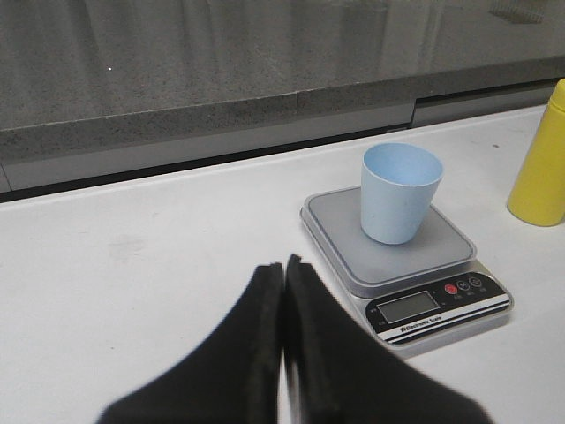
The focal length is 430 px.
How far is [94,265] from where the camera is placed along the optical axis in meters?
0.455

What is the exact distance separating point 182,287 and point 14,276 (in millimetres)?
170

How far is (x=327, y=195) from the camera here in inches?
19.82

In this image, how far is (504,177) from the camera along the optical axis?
0.607 metres

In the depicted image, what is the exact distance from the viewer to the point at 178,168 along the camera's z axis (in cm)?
60.7

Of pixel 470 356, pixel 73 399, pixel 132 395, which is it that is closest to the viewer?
pixel 132 395

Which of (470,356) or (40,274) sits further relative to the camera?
(40,274)

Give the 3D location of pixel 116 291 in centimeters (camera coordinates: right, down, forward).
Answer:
(-16.5, 9.7, 42.9)

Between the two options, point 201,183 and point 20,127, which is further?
point 201,183

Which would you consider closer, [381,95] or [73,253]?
[73,253]

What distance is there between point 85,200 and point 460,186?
1.598 ft

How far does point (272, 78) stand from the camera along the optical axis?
623 mm

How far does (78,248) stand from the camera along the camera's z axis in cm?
47.4

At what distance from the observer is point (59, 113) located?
51.9 centimetres

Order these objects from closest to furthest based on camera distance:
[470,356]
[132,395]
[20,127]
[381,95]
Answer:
[132,395] < [470,356] < [20,127] < [381,95]

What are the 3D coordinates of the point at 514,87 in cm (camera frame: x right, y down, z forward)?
(40.9, -18.7, 77.3)

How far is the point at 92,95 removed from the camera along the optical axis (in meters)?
0.559

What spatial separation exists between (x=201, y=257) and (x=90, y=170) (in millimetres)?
207

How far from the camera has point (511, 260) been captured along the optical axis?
0.474 metres

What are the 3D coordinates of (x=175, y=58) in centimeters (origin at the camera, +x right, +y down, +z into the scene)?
(-16.8, -20.8, 67.6)

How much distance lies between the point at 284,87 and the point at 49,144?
0.989ft

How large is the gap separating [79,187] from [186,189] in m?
0.140

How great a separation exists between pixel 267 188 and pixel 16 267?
293mm
